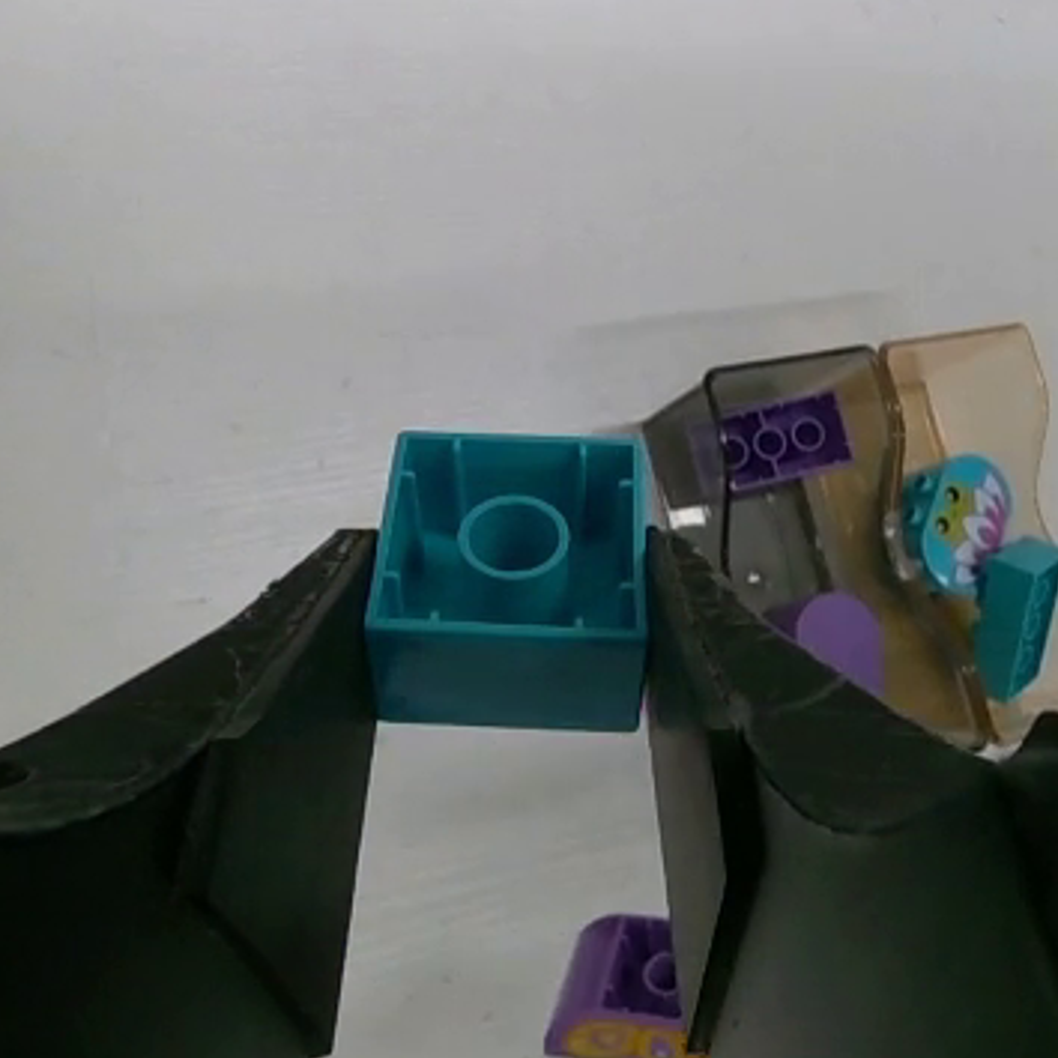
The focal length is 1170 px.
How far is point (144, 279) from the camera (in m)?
0.423
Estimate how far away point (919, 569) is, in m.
0.471
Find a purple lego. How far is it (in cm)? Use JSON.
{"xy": [620, 1008], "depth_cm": 29.5}
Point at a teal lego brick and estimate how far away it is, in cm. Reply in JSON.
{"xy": [506, 617], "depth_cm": 13.6}
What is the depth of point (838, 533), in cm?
49.6
